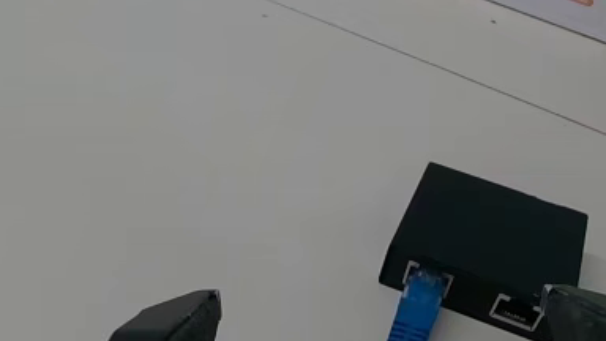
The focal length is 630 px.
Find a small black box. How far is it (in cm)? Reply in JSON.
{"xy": [505, 243], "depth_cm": 18.8}
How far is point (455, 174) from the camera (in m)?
0.21
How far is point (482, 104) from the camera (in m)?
0.28
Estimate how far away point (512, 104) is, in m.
0.28
